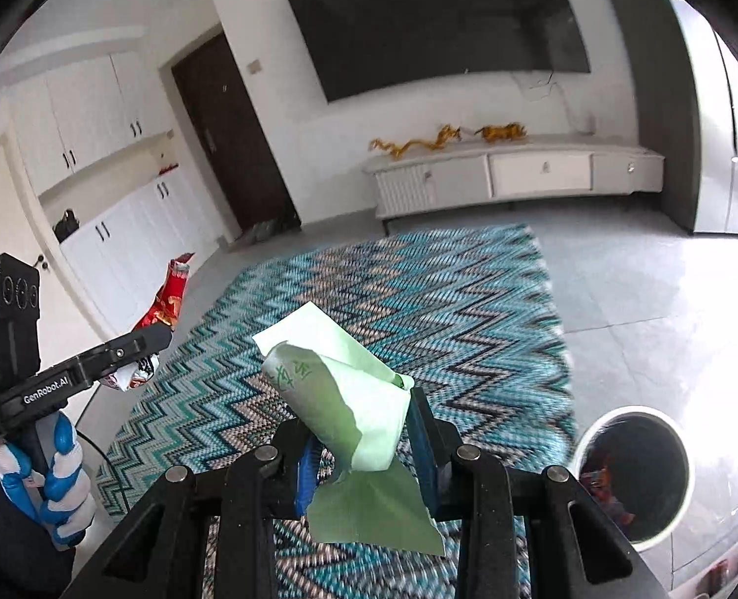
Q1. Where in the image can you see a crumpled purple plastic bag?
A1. Can't see any crumpled purple plastic bag.

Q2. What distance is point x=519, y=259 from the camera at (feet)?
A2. 1.3 feet.

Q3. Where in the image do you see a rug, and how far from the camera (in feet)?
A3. x=420, y=302, 1.2 feet

